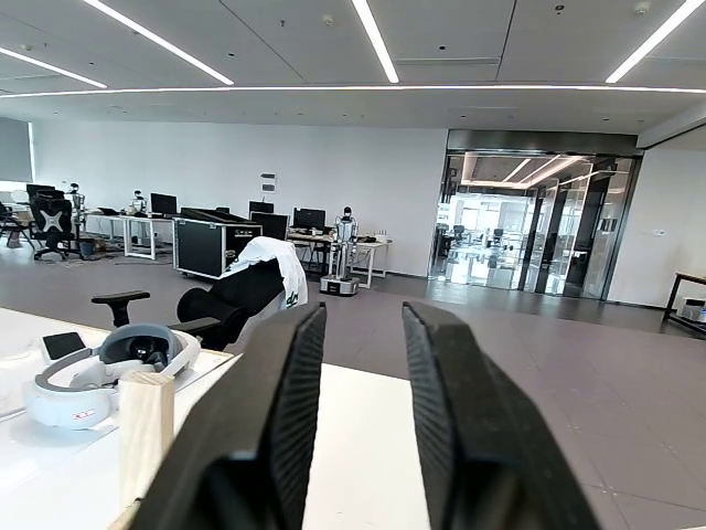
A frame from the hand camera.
**Question:** Estimate the camera's range to pixel column 66, row 393.
a. 84.5 centimetres
b. 29.7 centimetres
c. 142.5 centimetres
d. 50.1 centimetres
**Answer:** d

**Question:** Compare the depth of pixel column 256, row 357 and pixel column 71, row 501; which is closer to the camera?
a. pixel column 71, row 501
b. pixel column 256, row 357
**Answer:** b

**Question:** what depth is pixel column 413, row 508 at
a. 29.4 centimetres
b. 64.5 centimetres
c. 43.6 centimetres
**Answer:** c

**Question:** Which is closer to where the photo was taken from, pixel column 21, row 434 or pixel column 484, row 497?
a. pixel column 484, row 497
b. pixel column 21, row 434
**Answer:** a

**Question:** From where this photo was taken, how far away is pixel column 146, row 387?
a. 30.2 centimetres
b. 17.5 centimetres
**Answer:** a

